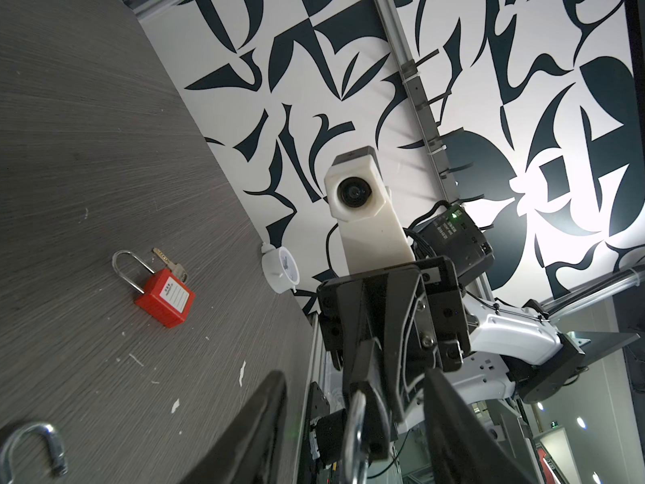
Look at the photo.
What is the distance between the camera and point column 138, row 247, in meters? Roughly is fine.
around 0.32 meters

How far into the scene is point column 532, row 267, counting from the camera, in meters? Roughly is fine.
around 0.68 meters

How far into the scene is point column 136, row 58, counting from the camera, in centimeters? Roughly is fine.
around 46 centimeters

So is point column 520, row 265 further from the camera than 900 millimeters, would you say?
no

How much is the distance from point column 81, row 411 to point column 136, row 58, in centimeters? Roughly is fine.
around 48 centimeters

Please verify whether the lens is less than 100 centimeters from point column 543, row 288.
yes

